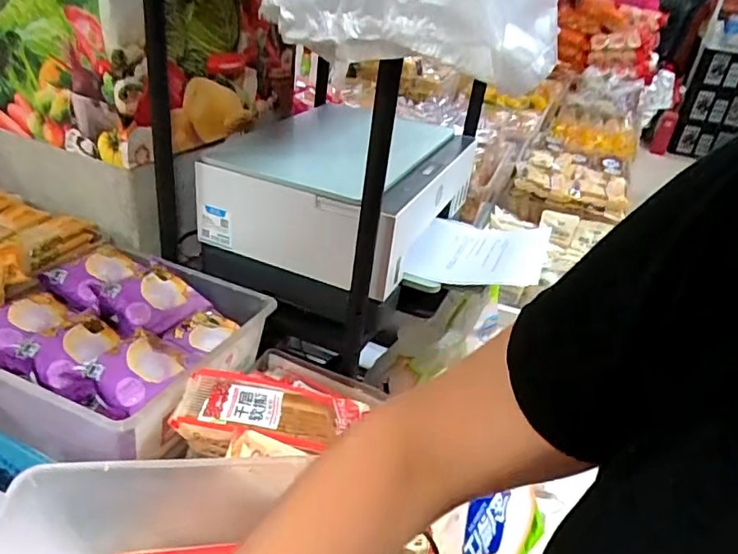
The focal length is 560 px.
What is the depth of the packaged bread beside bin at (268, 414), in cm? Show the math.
Endpoints: (179, 402), (357, 419)
Real size ≈ 18.7 cm
Size in the image = sqrt((357 - 179)^2 + (419 - 402)^2) = 179 px
Depth = focal length * real size / size in the image = 560 * 18.7 / 179 = 58.5 cm
